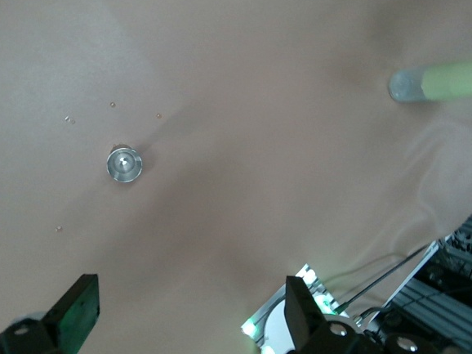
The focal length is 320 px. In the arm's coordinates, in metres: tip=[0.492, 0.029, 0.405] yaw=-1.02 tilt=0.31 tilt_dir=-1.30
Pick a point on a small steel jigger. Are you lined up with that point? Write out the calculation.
Small steel jigger: pixel (125, 164)
Where the gripper would land: (139, 158)
Gap right in the picture ≈ -0.026 m
Gap up in the picture ≈ 0.011 m
Picture right, in the arm's axes = (cos(yaw), sin(yaw)) = (cos(-1.02), sin(-1.02)) = (0.523, -0.852)
Picture up, in the arm's axes = (-sin(yaw), cos(yaw)) = (0.852, 0.523)
Move = gap right · picture right + gap up · picture up = -0.026 · (0.523, -0.852) + 0.011 · (0.852, 0.523) = (-0.004, 0.028) m
Target = tip + move = (0.492, 0.029) + (-0.004, 0.028) = (0.488, 0.057) m
Distance to move = √((-0.004)² + 0.028²) = 0.028 m
Lined up (within 0.02 m)? 0.028 ≥ 0.02, so no
